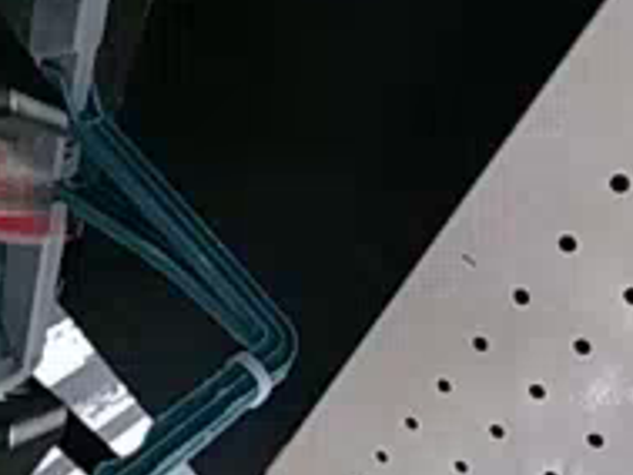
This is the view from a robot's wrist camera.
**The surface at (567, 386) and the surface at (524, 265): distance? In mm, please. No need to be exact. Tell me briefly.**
Looks like 51 millimetres.

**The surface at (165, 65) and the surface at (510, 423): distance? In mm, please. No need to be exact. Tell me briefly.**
Looks like 305 millimetres.

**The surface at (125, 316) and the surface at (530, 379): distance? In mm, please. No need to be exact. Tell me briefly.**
Looks like 408 millimetres.

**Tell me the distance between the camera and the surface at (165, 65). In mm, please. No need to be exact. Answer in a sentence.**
It's roughly 463 millimetres from the lens.

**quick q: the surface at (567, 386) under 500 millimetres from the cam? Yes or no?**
Yes

